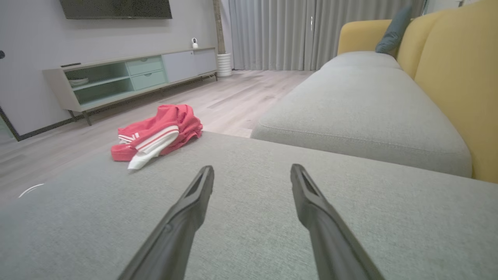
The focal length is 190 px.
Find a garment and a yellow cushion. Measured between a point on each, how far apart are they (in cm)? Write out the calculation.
Garment: pixel (156, 135), depth ≈ 37.8 cm
Yellow cushion: pixel (457, 71), depth ≈ 60.0 cm
Difference across the image ≈ 91.0 cm
Depth difference = 60.0 − 37.8 = 22.2 cm
Straight-line distance = √(difference across the image² + depth difference²) = √(91.0² + 22.2²) = 93.7 cm
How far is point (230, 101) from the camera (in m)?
2.064
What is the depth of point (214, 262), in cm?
18.3
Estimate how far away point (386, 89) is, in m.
0.718
